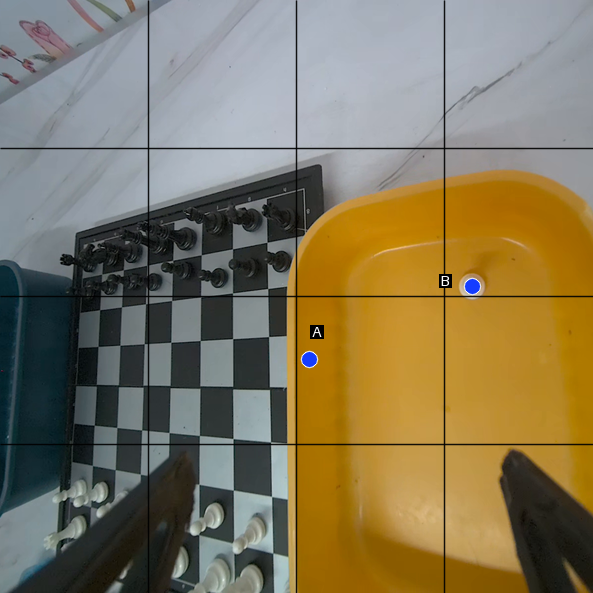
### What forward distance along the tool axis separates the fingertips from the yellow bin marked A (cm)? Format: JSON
{"value_cm": 10}

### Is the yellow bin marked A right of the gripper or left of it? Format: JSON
{"value": "left"}

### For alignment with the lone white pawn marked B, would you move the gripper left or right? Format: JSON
{"value": "right"}

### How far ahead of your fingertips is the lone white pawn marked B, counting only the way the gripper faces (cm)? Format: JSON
{"value_cm": 12}

